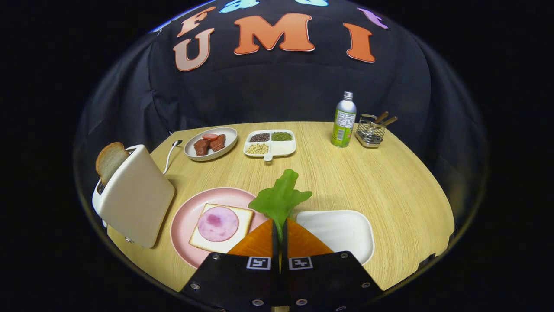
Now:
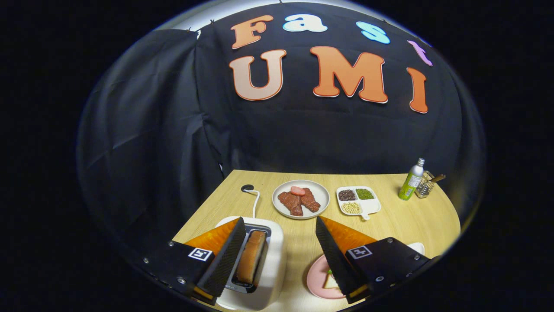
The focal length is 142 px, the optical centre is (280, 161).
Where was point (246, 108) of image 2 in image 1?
[185, 78]
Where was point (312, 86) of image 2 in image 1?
[233, 48]
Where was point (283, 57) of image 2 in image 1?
[211, 33]
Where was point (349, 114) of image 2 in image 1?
[272, 64]
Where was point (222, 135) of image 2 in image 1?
[170, 106]
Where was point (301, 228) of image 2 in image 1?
[200, 169]
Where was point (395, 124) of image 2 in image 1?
[329, 70]
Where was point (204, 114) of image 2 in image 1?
[153, 91]
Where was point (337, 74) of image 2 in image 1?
[256, 34]
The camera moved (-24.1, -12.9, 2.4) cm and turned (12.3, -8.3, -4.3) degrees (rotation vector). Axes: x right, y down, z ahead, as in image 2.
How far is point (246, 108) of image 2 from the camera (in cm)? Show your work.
In image 1: (185, 78)
Lens distortion: too large to triangulate
Estimated depth ≈ 68.4 cm
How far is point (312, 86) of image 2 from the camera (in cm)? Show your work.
In image 1: (233, 48)
Lens distortion: too large to triangulate
Estimated depth ≈ 53.3 cm
